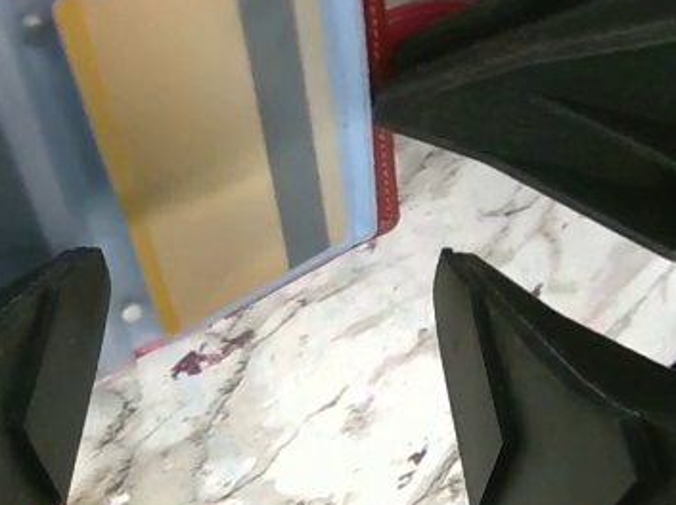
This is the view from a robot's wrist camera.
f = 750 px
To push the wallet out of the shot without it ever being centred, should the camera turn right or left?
Right.

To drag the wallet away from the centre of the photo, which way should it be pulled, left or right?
Left.

